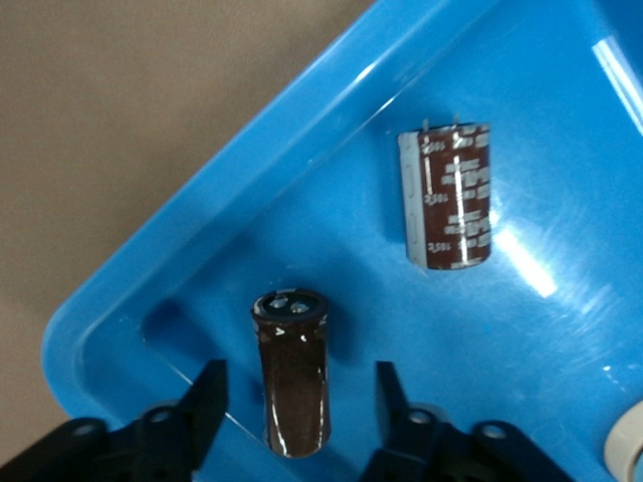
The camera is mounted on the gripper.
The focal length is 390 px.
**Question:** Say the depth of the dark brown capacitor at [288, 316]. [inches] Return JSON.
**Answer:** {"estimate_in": 5.5}

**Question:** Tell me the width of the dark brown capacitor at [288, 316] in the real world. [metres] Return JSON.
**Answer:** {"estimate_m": 0.024}

